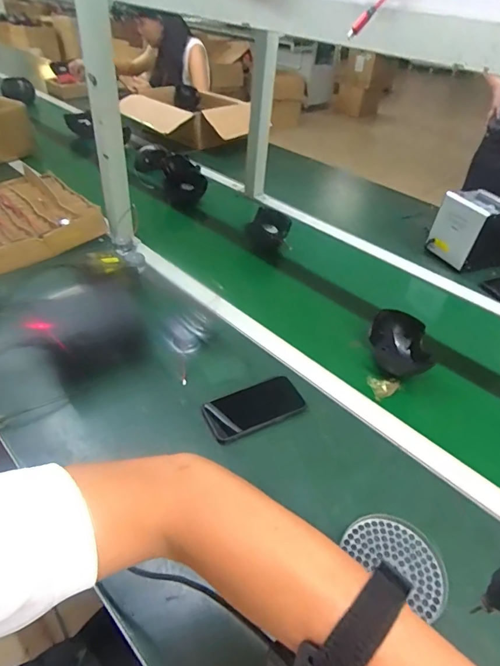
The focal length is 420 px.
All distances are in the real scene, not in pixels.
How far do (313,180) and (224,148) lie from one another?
34.2 centimetres

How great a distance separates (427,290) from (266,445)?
68.7 centimetres

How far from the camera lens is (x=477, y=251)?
939 millimetres

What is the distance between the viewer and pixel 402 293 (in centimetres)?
109.5

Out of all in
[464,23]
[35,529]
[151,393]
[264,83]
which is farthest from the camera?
[264,83]

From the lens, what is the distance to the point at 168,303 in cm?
83.6

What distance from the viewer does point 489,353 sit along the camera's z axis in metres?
1.00

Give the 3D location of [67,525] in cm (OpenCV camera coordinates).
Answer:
(-10.6, 11.3, 24.4)

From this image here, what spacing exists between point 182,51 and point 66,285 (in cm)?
147.3

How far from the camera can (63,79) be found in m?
2.00

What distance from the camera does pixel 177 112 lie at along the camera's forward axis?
4.665 feet

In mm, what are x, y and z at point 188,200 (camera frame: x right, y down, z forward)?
(-169, -365, 1151)

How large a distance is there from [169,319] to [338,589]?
0.60 metres

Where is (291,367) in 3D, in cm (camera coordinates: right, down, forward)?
(6.6, 5.5, 66.9)

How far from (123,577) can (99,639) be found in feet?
0.73

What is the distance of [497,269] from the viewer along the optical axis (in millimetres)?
1023

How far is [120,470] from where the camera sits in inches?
11.44

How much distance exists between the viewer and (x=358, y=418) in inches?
23.98

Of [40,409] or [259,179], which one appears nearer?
[40,409]

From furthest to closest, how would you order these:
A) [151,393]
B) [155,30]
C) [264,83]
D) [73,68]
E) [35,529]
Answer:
[73,68] > [155,30] > [264,83] > [151,393] > [35,529]

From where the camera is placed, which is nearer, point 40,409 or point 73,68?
point 40,409

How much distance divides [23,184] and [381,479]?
1065 mm

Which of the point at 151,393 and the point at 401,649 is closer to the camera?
the point at 401,649
